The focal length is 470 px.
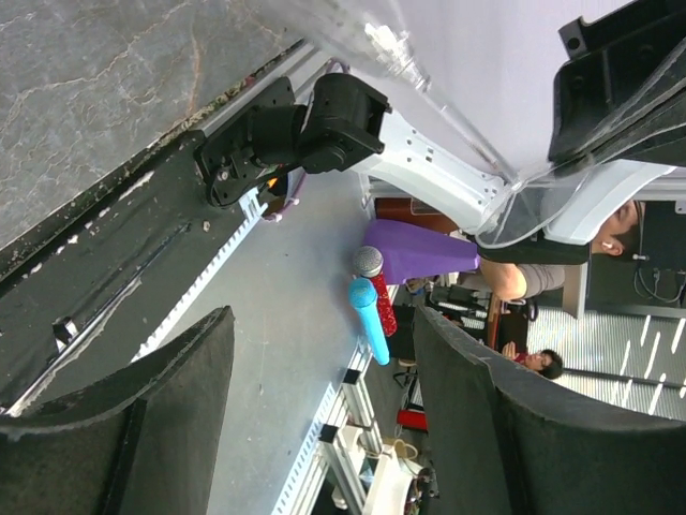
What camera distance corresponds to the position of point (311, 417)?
0.70m

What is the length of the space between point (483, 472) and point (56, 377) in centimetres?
33.2

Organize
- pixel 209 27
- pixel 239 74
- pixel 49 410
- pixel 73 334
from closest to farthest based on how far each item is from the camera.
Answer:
pixel 49 410 < pixel 73 334 < pixel 209 27 < pixel 239 74

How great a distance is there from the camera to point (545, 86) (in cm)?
67.7

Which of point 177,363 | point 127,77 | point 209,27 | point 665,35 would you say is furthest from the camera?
point 209,27

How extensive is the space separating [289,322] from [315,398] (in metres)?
0.16

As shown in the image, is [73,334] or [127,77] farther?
[127,77]

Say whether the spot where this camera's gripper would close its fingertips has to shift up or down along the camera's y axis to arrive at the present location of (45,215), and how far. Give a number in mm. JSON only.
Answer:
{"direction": "up", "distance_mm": 48}

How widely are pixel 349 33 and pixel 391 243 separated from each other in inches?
26.57

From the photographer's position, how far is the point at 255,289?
548mm

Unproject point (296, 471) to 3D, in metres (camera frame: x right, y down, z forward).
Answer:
(-0.068, 0.311, 0.669)

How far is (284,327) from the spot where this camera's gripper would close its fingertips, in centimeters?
47.6

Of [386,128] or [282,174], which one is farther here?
[282,174]

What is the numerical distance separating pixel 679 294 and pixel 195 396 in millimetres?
5182

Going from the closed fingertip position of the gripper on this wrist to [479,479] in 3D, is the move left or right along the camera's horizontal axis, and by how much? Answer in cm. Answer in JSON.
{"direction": "right", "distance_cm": 3.1}

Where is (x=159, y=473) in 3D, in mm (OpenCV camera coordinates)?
(-33, 38, 81)

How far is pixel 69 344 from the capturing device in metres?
0.33

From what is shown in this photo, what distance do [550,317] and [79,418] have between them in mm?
4768

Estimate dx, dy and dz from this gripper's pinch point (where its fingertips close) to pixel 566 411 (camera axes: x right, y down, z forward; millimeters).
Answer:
(40, 4, -79)

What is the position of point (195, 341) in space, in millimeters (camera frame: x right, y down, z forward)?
(-35, 20, 109)

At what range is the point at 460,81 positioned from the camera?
28.05 inches

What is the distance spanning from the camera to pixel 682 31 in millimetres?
216

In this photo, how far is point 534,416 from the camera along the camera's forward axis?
66mm

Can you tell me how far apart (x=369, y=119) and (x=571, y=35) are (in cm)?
22.8

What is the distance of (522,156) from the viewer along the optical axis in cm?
76.0

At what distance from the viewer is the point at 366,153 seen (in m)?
0.44
